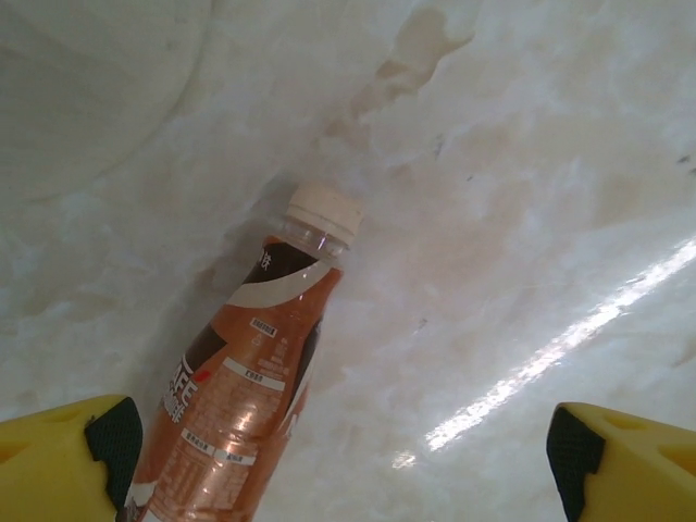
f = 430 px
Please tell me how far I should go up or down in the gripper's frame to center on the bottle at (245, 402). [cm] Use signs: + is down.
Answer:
4.6
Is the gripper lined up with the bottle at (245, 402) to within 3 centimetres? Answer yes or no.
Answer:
No.
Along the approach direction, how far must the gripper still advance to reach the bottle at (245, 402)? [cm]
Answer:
5.2
